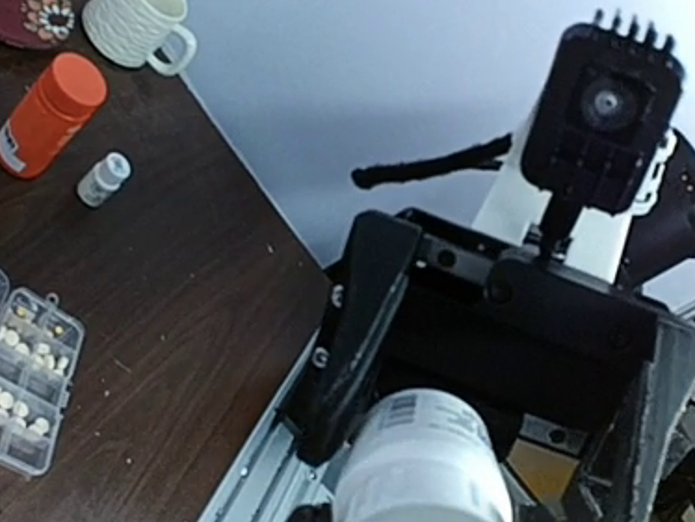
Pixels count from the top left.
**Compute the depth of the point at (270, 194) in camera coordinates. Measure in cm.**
It's 85.7 centimeters away.

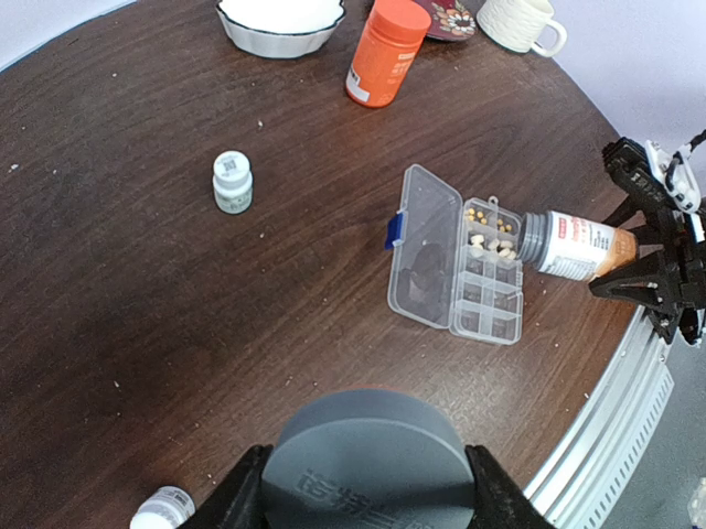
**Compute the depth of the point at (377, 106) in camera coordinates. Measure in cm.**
It's 35.0 centimeters away.

